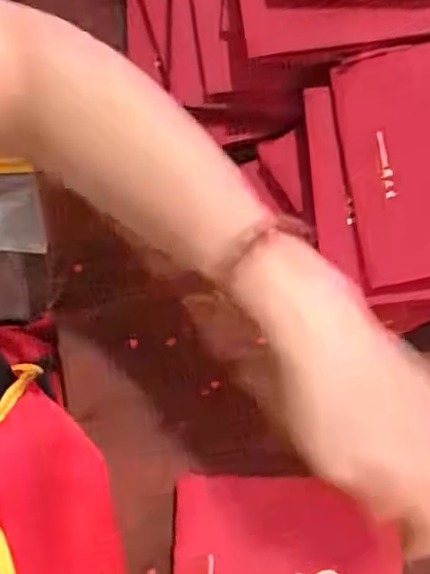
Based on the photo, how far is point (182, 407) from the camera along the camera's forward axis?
388 mm

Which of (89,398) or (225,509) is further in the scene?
(89,398)

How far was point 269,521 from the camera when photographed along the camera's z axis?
0.347 m

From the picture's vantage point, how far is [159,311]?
40.1cm

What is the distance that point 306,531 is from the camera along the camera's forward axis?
1.127 feet

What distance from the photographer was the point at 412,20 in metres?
0.369

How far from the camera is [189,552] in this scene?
343mm

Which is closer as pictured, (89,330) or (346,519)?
(346,519)

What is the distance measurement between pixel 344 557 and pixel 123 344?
0.196 metres

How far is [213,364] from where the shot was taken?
15.44 inches

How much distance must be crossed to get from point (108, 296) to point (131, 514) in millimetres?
145

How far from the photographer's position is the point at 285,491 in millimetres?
351

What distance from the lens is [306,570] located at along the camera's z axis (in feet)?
1.107

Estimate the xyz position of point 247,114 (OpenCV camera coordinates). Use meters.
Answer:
(0.023, -0.112, 0.411)

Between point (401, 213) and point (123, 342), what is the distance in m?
0.193

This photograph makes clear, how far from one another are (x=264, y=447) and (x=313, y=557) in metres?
0.075

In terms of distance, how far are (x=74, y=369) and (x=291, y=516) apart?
6.67 inches

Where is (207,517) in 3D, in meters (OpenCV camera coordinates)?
(-0.005, 0.142, 0.350)

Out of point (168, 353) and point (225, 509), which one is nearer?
point (225, 509)

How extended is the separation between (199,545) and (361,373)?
168 mm

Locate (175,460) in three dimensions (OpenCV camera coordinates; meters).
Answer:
(-0.026, 0.114, 0.380)
